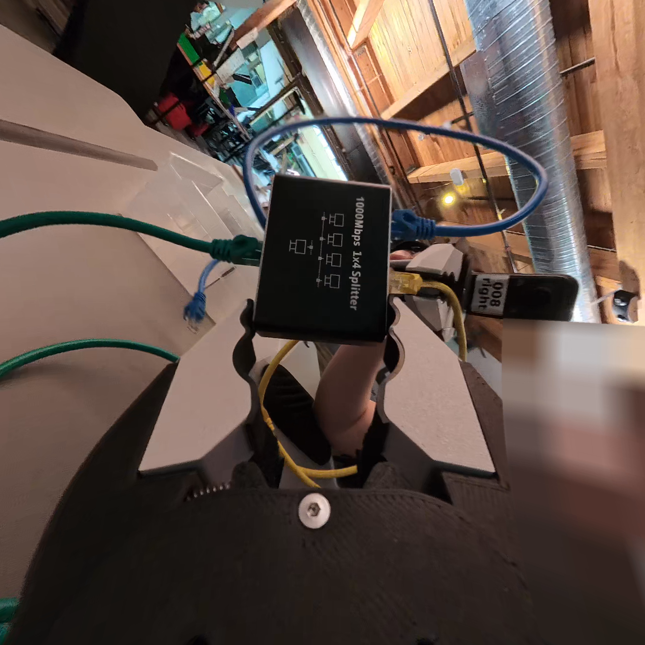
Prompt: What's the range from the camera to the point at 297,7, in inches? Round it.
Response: Roughly 192 inches from the viewpoint.

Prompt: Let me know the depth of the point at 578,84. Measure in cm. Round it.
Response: It's about 236 centimeters away.

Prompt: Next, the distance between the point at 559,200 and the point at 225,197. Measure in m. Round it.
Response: Best guess: 2.85 meters.

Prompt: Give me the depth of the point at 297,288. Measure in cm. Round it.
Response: About 12 centimeters.

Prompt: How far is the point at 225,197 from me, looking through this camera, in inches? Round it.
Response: Close to 20 inches.

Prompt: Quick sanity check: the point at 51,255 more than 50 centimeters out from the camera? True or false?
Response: false

